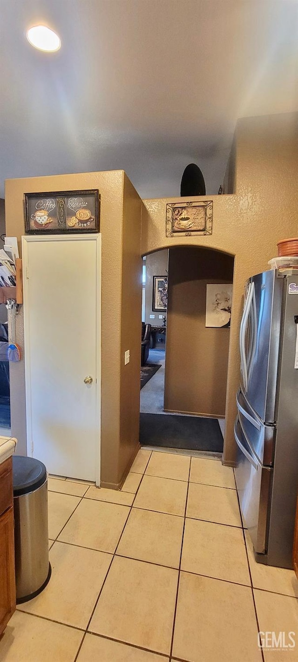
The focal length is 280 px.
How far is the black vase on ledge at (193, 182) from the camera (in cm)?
292.4
